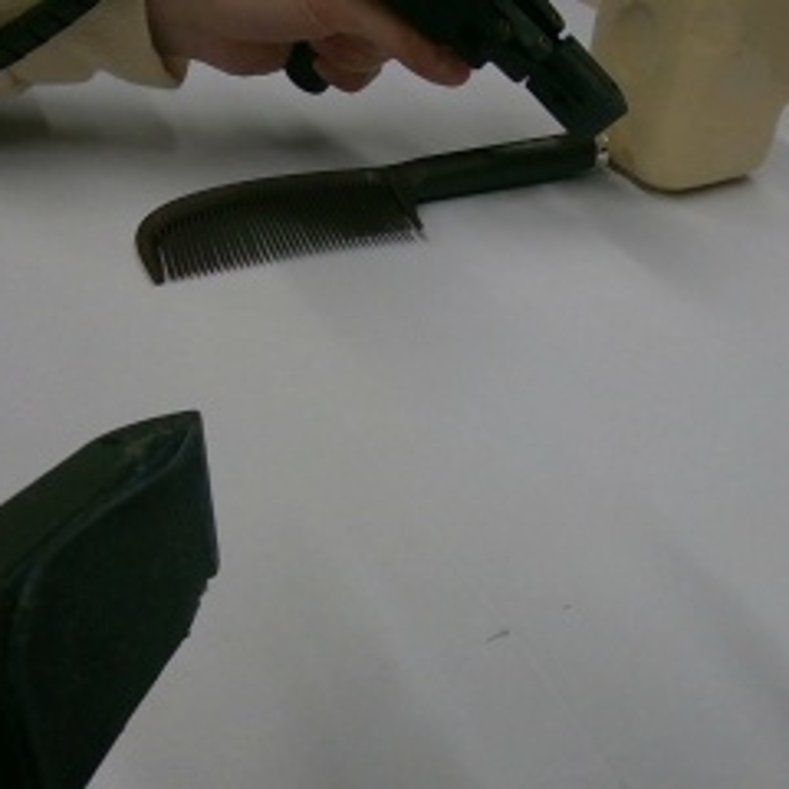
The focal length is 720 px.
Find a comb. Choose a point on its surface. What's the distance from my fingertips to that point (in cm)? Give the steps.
Where the fingertips would meet: pixel (551, 435), depth ≈ 11.2 cm
Comb: pixel (281, 218), depth ≈ 29.0 cm
Forward = object depth − fingertip depth = 29.0 − 11.2 = 17.8 cm
Right of the fingertips ≈ -9.6 cm
Down from the fingertips ≈ -7.8 cm
Total distance = √(forward² + right² + down²) = √(17.8² + (-9.6)² + (-7.8)²) = 21.7 cm
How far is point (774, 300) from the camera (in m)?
0.292
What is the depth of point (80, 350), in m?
0.227
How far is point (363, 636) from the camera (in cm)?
16.6
